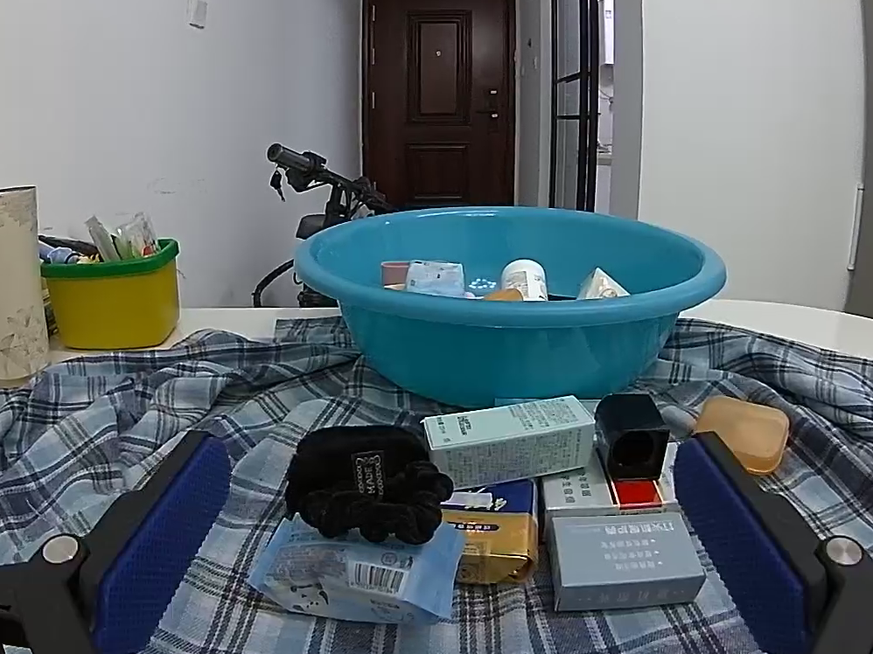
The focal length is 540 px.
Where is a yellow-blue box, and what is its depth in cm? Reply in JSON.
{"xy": [493, 533], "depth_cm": 21.2}
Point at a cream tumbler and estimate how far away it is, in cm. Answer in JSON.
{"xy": [1, 284], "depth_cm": 31.5}
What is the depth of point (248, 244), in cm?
170.1
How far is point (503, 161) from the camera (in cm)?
416.3
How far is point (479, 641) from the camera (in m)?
0.18
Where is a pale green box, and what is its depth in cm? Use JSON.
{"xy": [511, 441], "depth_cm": 23.7}
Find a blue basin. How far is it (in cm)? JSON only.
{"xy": [511, 337], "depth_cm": 30.4}
